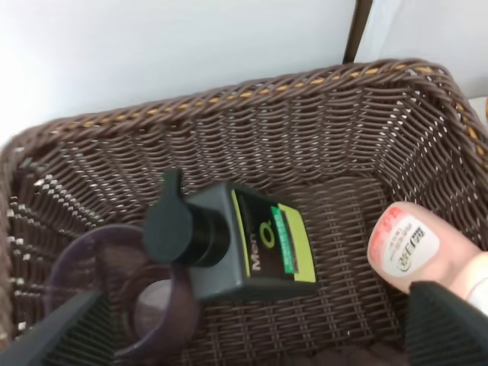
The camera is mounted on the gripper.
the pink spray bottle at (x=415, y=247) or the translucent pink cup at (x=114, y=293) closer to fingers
the pink spray bottle
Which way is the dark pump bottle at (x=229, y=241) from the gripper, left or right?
left
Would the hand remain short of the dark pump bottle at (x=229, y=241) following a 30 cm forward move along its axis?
no
